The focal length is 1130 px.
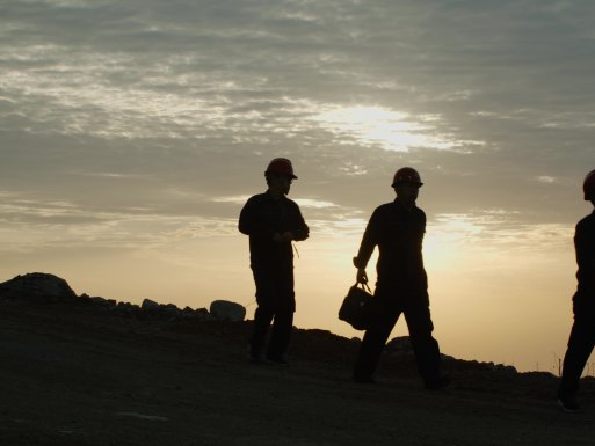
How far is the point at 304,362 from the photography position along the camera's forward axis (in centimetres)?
1476

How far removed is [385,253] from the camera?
12589mm

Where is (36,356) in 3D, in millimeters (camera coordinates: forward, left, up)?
(12297, 2849, -1456)

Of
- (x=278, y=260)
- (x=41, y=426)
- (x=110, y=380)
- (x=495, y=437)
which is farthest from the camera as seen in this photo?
(x=278, y=260)

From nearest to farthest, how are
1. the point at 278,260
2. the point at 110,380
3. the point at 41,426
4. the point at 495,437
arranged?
1. the point at 41,426
2. the point at 495,437
3. the point at 110,380
4. the point at 278,260

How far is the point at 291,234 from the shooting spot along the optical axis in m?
13.5

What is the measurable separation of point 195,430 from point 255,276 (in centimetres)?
574

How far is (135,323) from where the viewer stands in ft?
55.2

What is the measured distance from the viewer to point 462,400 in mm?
11676

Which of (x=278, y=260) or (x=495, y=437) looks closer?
(x=495, y=437)

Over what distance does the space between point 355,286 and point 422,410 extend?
2625 mm

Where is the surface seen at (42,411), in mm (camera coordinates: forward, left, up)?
(8355, 1893, -1402)

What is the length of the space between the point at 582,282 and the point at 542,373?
3543 millimetres

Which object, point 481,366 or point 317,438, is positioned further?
point 481,366

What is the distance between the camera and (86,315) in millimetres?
17257

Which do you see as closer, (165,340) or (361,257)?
(361,257)

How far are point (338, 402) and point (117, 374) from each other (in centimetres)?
235

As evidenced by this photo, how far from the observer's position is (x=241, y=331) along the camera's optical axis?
16451 mm

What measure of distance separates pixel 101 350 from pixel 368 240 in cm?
355

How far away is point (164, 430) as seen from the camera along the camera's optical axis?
26.0 ft

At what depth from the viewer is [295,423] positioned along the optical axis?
8.98 m

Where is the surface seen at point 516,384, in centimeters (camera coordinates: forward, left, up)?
(1358, -264, -194)

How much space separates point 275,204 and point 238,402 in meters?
4.17
